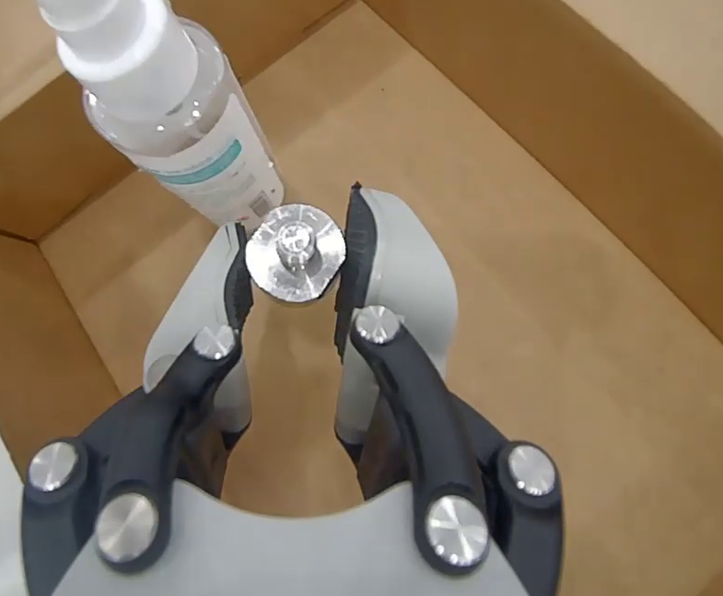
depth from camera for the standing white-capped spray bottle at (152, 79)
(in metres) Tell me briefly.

That's 0.085 metres.

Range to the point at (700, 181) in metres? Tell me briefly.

0.137 metres.

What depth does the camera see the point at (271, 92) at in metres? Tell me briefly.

It's roughly 0.195 metres from the lens.

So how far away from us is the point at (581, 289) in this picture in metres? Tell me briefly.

It's 0.183 metres away.

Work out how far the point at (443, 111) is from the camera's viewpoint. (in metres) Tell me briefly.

Looks like 0.192 metres.

